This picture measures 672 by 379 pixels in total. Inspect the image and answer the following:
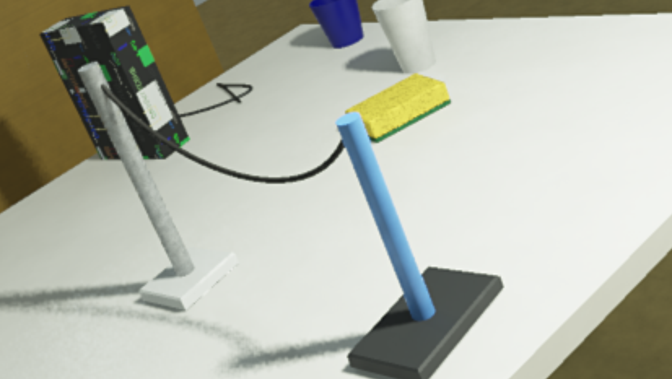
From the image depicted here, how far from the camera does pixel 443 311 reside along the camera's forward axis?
2.509 ft

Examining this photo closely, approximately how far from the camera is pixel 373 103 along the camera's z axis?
115.6 cm

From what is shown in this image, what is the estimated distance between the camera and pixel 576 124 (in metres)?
0.994

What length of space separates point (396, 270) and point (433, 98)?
16.95 inches

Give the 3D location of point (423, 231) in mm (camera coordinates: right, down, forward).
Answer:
(81, 39, 912)

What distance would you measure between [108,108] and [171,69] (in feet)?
3.460

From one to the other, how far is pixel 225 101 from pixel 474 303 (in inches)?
30.21

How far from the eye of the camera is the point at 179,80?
76.10 inches

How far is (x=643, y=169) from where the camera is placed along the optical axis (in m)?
0.876

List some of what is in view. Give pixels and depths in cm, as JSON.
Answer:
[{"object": "sponge", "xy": [401, 106], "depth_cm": 112.1}, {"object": "box", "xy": [122, 74], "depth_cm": 127.3}, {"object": "cup", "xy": [407, 30], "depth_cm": 124.4}]

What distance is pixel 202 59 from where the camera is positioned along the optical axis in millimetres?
1962

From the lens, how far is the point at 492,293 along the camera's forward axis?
77.7 centimetres

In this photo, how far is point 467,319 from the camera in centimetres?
75.4

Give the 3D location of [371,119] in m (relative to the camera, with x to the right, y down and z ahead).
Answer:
(0.041, -0.082, 1.113)
